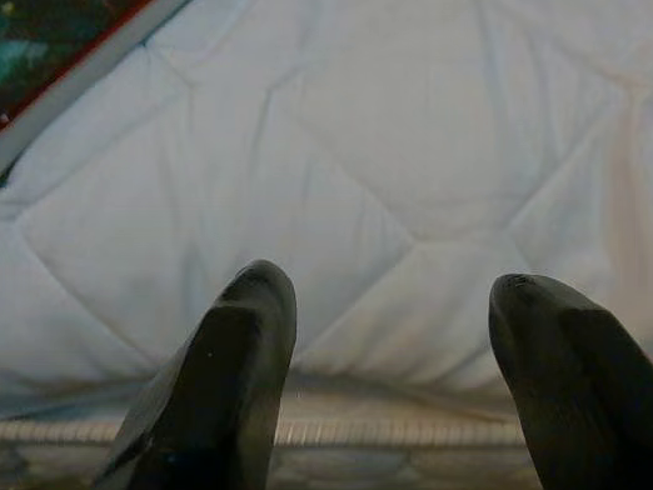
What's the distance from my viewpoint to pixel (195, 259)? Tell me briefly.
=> Pixel (195, 259) has a depth from the camera of 20.9 cm.
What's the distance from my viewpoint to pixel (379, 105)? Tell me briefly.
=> Pixel (379, 105) has a depth from the camera of 22.1 cm.
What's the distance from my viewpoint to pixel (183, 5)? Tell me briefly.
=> Pixel (183, 5) has a depth from the camera of 25.1 cm.
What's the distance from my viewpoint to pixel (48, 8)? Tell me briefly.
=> Pixel (48, 8) has a depth from the camera of 24.2 cm.
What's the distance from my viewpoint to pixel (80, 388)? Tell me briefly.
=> Pixel (80, 388) has a depth from the camera of 23.5 cm.
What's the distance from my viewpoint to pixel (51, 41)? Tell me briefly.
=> Pixel (51, 41) has a depth from the camera of 23.7 cm.
